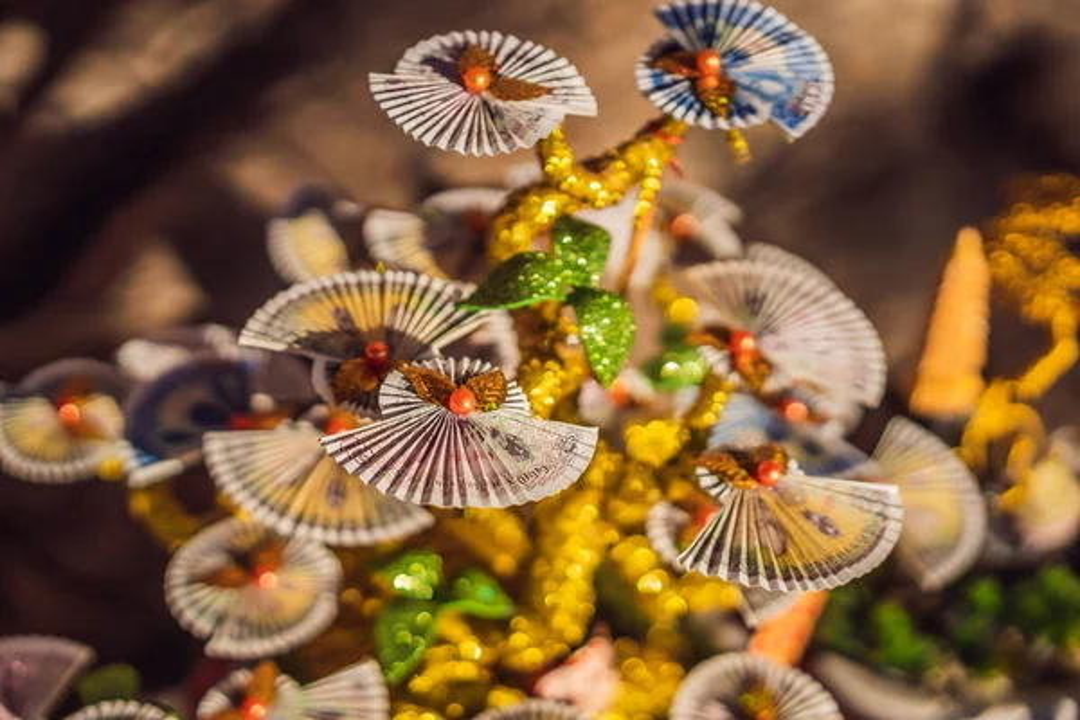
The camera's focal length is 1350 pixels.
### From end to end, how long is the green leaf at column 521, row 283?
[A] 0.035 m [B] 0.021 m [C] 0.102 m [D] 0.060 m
A

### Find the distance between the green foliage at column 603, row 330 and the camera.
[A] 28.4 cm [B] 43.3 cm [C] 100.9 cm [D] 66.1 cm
B

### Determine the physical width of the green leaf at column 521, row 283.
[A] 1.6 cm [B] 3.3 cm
A

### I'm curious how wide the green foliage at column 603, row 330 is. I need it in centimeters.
1.7 cm

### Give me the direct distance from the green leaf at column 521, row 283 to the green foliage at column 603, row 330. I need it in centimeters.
3.0 cm

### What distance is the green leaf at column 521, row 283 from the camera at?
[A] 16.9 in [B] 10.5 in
A

